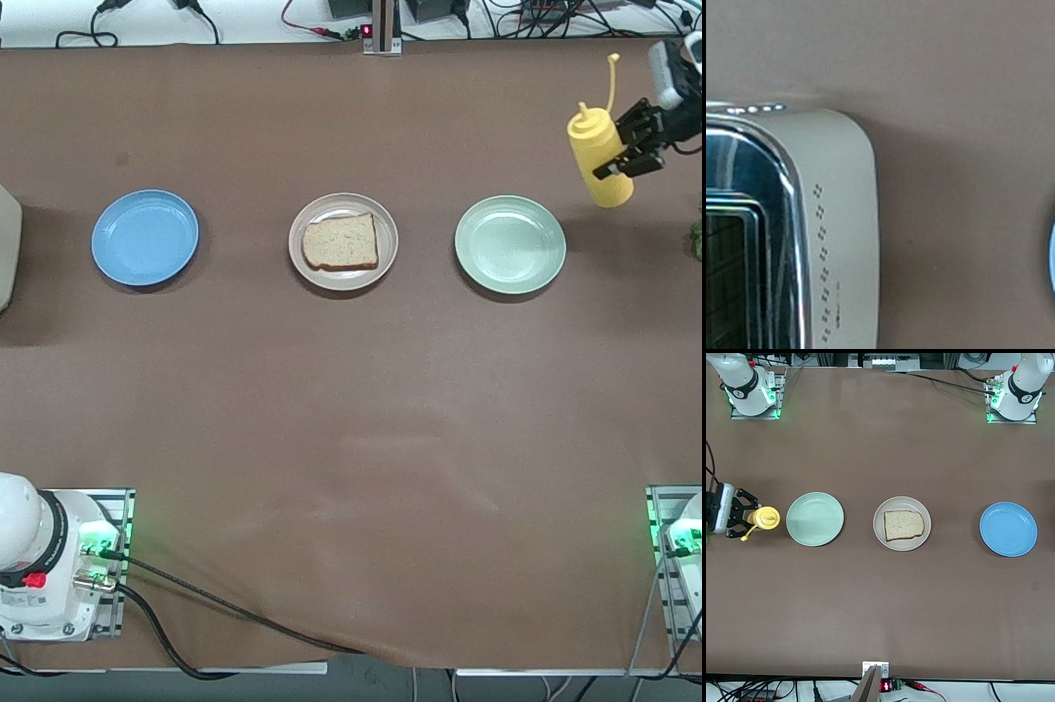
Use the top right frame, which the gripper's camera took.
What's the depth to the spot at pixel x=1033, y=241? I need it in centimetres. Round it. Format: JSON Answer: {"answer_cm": 55}
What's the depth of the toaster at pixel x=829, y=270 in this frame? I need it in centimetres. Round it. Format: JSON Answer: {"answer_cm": 45}
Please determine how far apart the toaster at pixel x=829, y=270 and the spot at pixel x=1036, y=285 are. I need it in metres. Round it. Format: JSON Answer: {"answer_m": 0.20}
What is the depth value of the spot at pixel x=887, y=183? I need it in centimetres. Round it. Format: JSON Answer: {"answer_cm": 58}
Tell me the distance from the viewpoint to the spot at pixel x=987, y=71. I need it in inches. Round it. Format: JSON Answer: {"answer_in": 21}
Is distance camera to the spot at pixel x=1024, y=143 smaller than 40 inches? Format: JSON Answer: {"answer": true}
